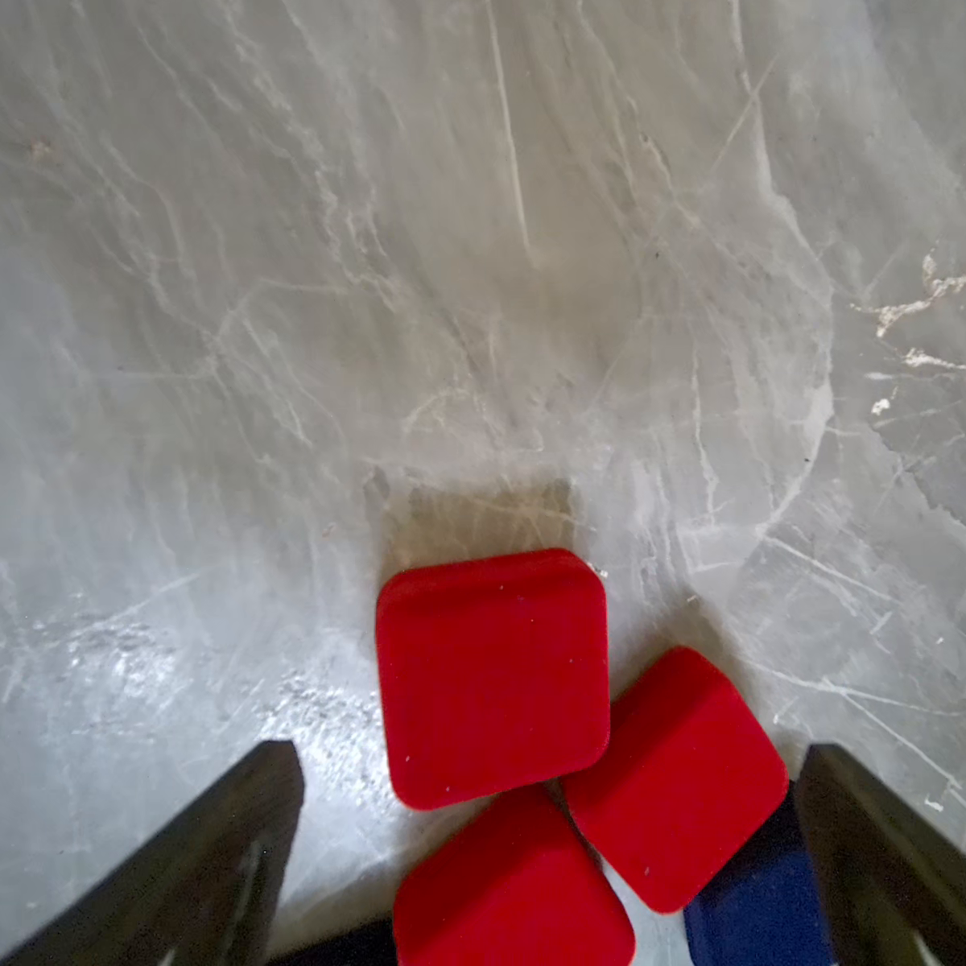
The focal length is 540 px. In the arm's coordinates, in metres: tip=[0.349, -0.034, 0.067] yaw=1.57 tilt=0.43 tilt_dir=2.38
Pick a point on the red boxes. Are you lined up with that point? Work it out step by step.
Red boxes: pixel (489, 677)
Spot straight below the gripper: (491, 658)
Offset right in the image ≈ -0.001 m
Offset up in the image ≈ -0.004 m
Image right, in the arm's axes = (cos(yaw), sin(yaw)) = (cos(1.57), sin(1.57)) = (0.001, 1.000)
Image up, in the arm's axes = (-sin(yaw), cos(yaw)) = (-1.000, 0.001)
Move = offset right · image right + offset up · image up = -0.001 · (0.001, 1.000) + (-0.004) · (-1.000, 0.001) = (0.004, -0.001) m
New position = tip + move = (0.349, -0.034) + (0.004, -0.001) = (0.353, -0.035) m
Length of the move = √(0.004² + (-0.001)²) = 0.004 m
Lined up (within 0.02 m)? 0.004 < 0.02, so yes
